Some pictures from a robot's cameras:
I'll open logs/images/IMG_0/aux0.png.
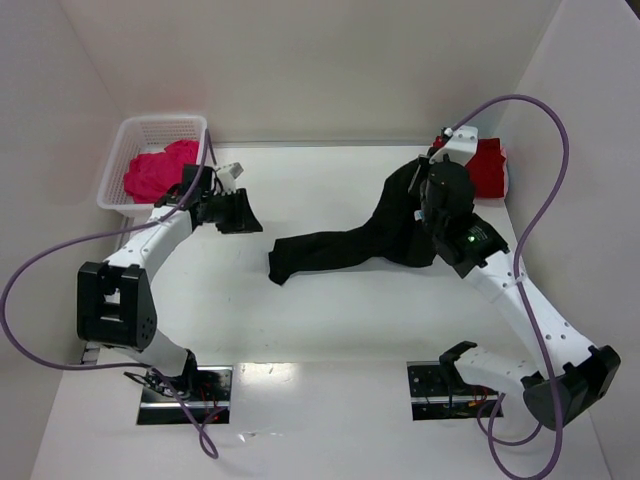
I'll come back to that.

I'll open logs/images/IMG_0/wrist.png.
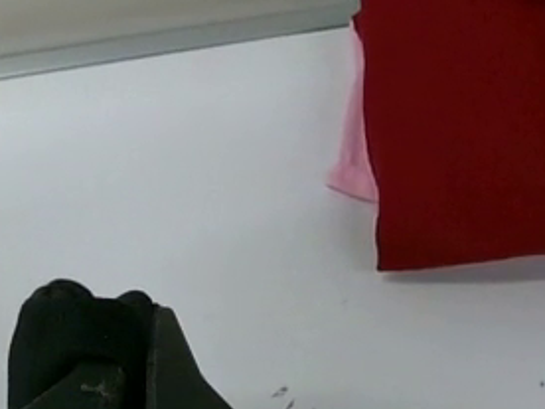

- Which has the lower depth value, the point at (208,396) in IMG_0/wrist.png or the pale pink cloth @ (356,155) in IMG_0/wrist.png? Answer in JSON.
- {"value": "point at (208,396) in IMG_0/wrist.png"}
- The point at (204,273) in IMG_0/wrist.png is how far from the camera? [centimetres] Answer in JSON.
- {"value_cm": 51.3}
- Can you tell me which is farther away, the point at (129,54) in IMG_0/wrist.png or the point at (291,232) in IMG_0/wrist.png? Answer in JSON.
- {"value": "point at (129,54) in IMG_0/wrist.png"}
